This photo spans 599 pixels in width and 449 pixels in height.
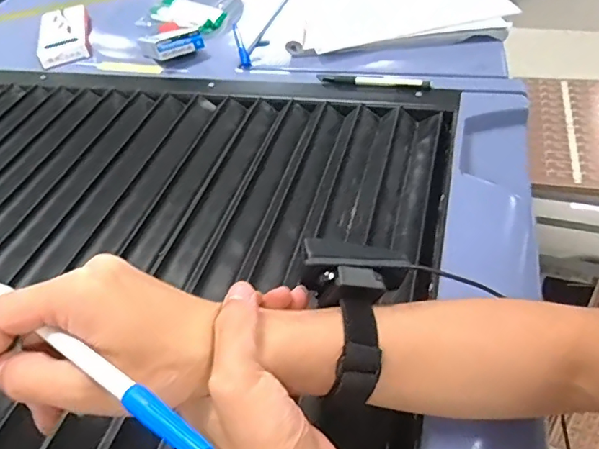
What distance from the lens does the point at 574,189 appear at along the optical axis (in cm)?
72.8

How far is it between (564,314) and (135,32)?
820 mm

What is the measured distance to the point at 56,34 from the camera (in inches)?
31.32

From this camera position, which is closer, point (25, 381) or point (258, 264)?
point (25, 381)

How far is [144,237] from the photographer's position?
509 mm

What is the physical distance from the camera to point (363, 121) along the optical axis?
585 millimetres

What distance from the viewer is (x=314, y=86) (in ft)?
2.087

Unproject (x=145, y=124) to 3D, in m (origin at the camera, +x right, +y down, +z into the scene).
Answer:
(-0.196, -0.128, 0.644)

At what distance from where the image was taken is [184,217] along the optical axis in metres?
0.530

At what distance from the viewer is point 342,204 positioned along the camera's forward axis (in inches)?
20.15

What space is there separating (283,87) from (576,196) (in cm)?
47.0

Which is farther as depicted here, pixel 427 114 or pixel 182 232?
pixel 427 114

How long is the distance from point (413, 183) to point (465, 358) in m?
0.245

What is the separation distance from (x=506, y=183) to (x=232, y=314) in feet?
1.120

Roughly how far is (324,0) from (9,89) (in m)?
0.505

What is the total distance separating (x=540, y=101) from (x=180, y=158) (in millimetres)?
654

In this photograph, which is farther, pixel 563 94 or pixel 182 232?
pixel 563 94

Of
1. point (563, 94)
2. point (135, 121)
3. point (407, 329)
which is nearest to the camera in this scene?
point (407, 329)

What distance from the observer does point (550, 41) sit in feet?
3.676

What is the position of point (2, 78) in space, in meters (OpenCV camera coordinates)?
(-0.446, -0.221, 0.766)

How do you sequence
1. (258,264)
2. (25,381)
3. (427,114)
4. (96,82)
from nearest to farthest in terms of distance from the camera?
(25,381) < (258,264) < (427,114) < (96,82)

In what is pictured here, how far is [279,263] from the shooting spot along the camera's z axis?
1.531 ft

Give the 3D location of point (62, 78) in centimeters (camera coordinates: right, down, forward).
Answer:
(-34.5, -21.5, 73.8)
